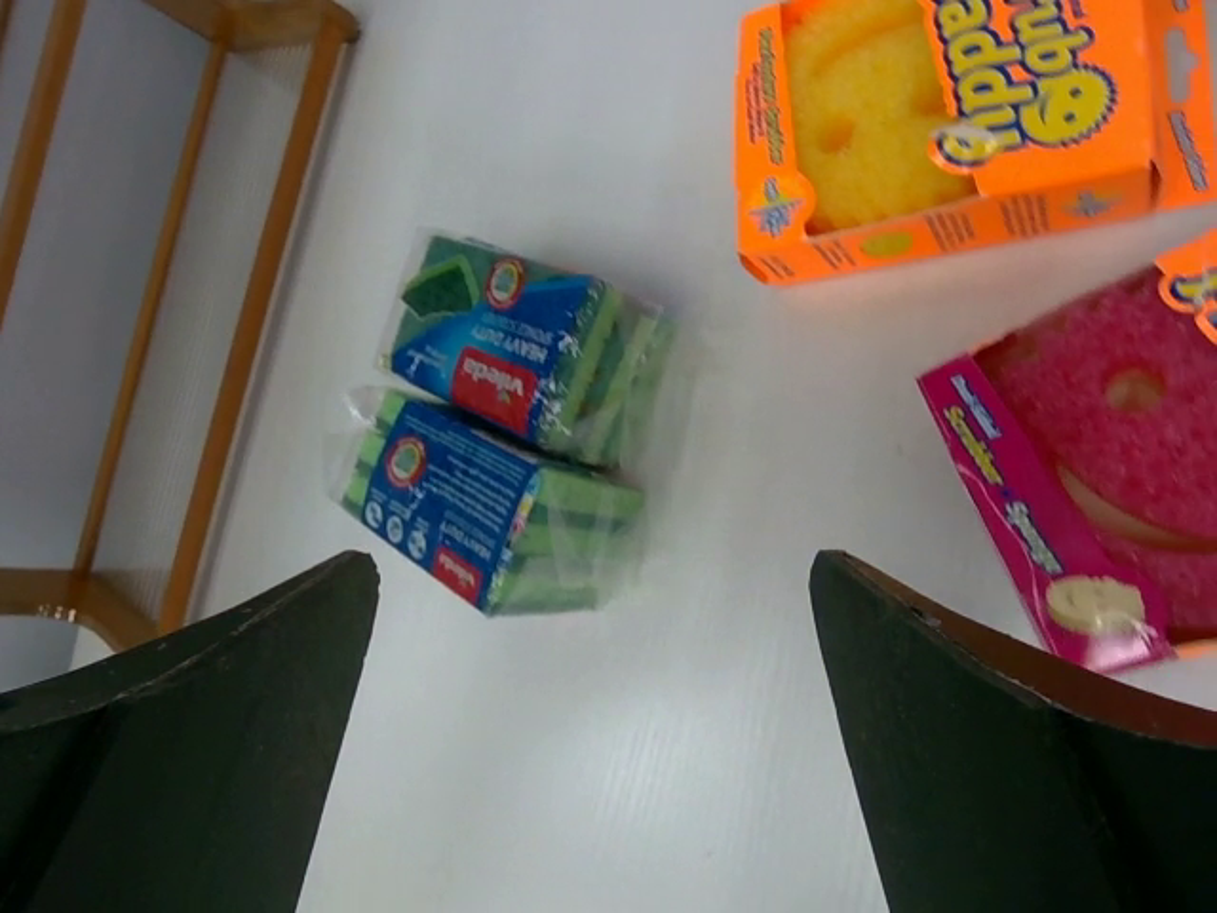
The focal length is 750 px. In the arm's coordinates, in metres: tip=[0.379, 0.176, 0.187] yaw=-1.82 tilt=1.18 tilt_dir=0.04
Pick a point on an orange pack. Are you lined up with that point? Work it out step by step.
Orange pack: pixel (1071, 124)
Spot straight below the gripper: (844, 596)
Error right in the picture ≈ 0.095 m
Error up in the picture ≈ 0.139 m
Picture right, in the arm's axes = (cos(yaw), sin(yaw)) = (cos(-1.82), sin(-1.82)) = (-0.247, -0.969)
Picture up, in the arm's axes = (-sin(yaw), cos(yaw)) = (0.969, -0.247)
Move = error right × picture right + error up × picture up = 0.095 × (-0.247, -0.969) + 0.139 × (0.969, -0.247) = (0.111, -0.126) m
Target = tip + move = (0.379, 0.176) + (0.111, -0.126) = (0.490, 0.050) m
Length of the move = √(0.111² + (-0.126)²) = 0.168 m
Lined up (within 0.02 m)? 0.168 ≥ 0.02, so no
